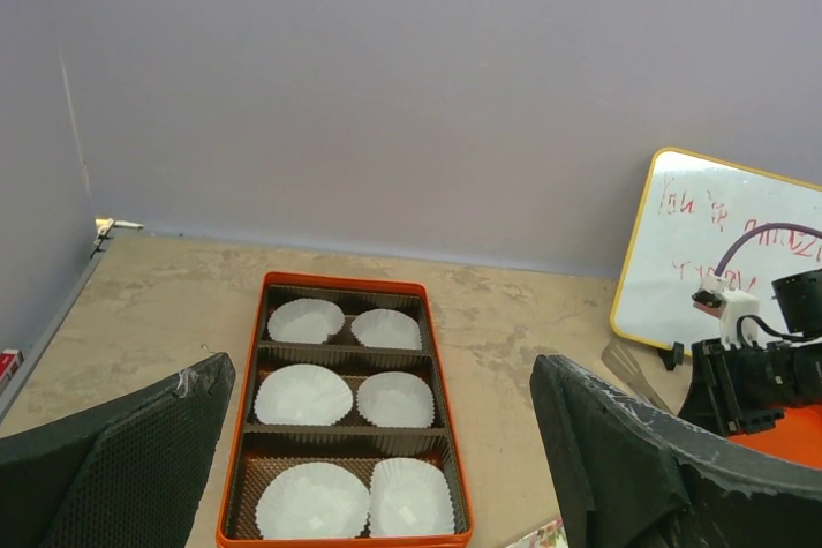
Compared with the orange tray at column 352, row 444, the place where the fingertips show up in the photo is higher.
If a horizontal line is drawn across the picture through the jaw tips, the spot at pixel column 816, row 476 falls below it.
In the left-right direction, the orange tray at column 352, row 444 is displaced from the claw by 0.054 meters to the left.
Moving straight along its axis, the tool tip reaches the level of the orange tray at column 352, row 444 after 0.118 meters.
